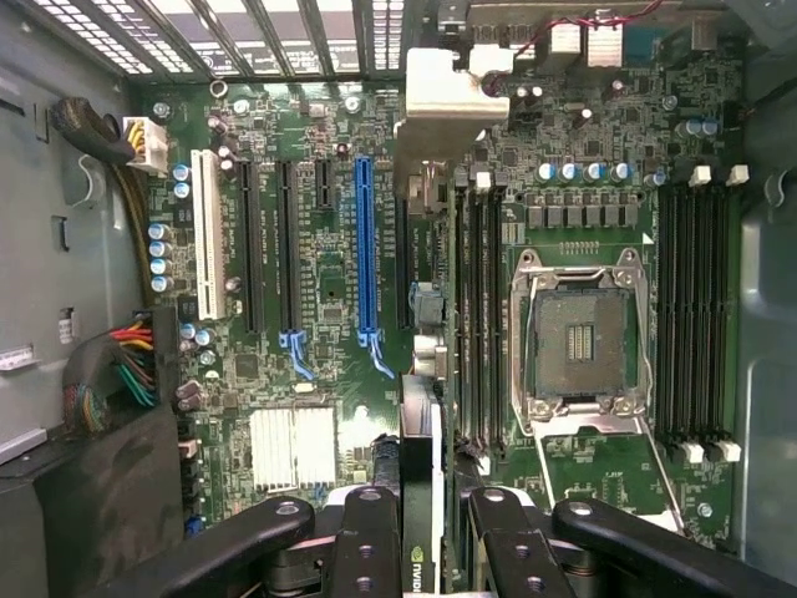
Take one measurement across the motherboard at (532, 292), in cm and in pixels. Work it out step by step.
Physical span: about 31.5 cm
Endpoints: (158, 292), (735, 292)
Apparent span = 735 - 158 = 577 px
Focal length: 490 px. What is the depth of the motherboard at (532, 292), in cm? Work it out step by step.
Distance = focal length * physical span / apparent span = 490 * 31.5 / 577 = 26.8 cm
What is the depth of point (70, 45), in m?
0.21
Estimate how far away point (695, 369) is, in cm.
26.9
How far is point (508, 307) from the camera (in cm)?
26.7
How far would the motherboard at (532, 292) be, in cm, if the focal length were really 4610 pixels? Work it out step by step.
Distance = focal length * physical span / apparent span = 4610 * 31.5 / 577 = 251.7 cm
